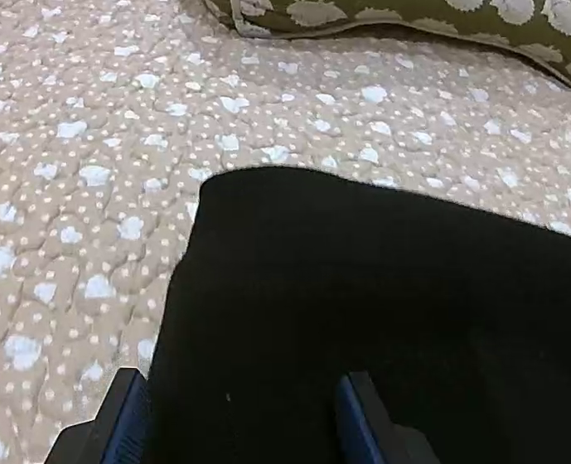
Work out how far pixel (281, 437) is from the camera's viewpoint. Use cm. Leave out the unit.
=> 12.6
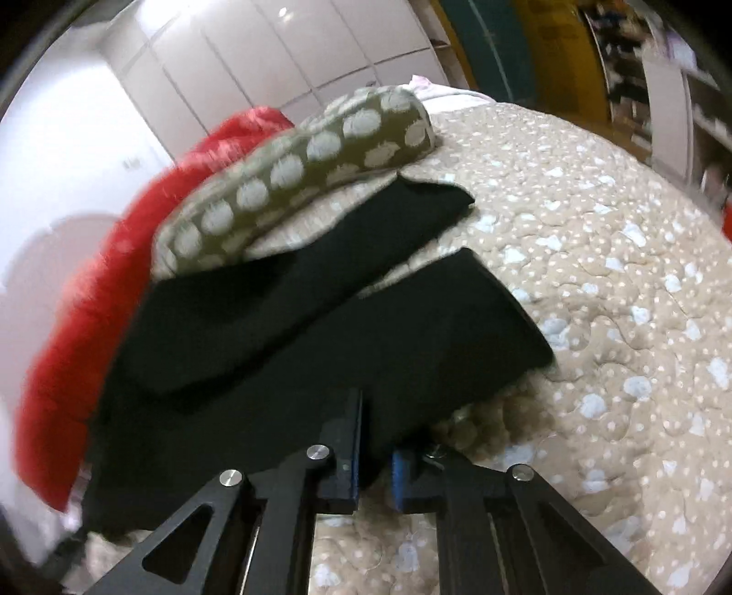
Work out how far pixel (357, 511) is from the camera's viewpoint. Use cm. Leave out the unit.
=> 10.2
